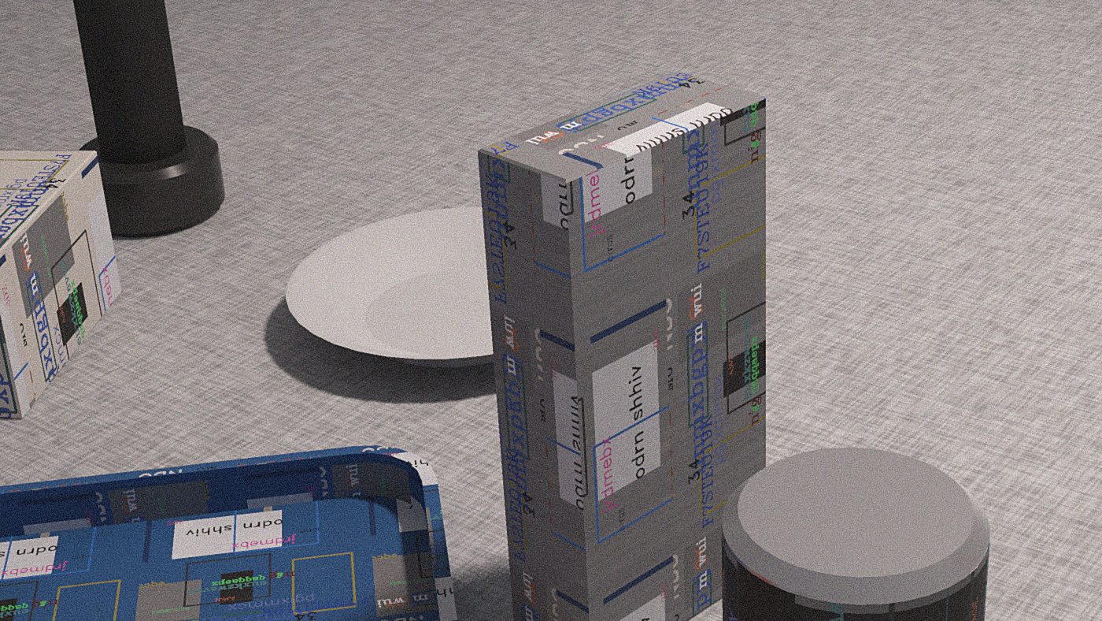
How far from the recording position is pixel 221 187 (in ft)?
3.10

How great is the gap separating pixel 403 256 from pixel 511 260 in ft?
1.07

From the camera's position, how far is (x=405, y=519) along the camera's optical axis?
26.57 inches

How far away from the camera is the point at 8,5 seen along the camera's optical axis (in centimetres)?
129.2

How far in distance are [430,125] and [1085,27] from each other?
1.362 feet

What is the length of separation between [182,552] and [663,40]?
58.8 centimetres

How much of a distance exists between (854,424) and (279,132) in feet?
1.47

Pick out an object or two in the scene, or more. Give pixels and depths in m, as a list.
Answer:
- box (627, 345): 0.550 m

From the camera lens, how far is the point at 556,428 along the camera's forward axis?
0.55 m

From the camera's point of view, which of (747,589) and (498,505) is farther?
(498,505)

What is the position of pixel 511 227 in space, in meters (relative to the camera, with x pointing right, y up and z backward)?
(-0.012, 0.024, -0.535)

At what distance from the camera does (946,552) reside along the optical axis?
1.426 feet

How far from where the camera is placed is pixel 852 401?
2.428ft

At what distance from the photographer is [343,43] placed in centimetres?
117.8

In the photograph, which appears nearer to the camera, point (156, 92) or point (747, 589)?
point (747, 589)

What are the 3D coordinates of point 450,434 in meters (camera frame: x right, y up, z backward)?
(-0.040, -0.050, -0.734)

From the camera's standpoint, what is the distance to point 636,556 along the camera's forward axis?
58.5cm

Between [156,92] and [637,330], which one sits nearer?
[637,330]
